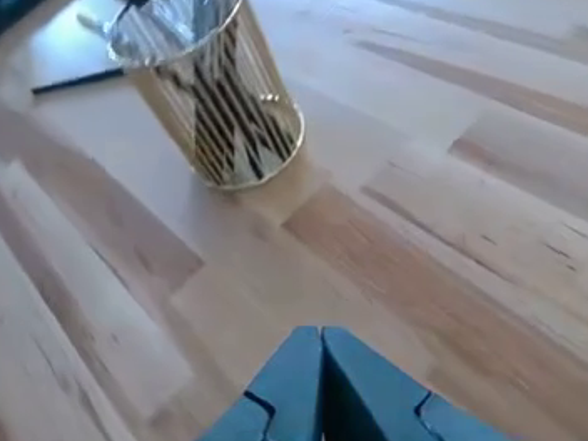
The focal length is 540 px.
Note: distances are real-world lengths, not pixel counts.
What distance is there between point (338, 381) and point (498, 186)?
220 mm

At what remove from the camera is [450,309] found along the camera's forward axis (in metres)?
0.246

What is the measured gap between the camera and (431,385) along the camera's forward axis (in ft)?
0.752

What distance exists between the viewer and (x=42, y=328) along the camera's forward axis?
32.1 cm

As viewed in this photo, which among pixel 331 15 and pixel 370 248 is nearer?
pixel 370 248

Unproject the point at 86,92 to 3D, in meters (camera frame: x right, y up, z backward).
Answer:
(-0.177, 0.108, -0.462)

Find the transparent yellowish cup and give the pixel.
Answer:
[229,89]

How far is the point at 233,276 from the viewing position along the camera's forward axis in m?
0.298

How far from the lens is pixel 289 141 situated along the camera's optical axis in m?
0.332

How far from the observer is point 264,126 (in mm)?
314

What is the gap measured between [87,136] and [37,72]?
14.2 centimetres

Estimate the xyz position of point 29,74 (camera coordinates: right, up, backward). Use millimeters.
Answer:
(-254, 139, -517)

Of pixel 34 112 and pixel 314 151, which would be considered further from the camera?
pixel 34 112

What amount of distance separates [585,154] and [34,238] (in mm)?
344

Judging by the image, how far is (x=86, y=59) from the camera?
19.55 inches

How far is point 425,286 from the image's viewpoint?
10.12 inches

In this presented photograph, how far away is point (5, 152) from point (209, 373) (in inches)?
11.93

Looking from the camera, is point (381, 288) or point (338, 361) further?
point (381, 288)
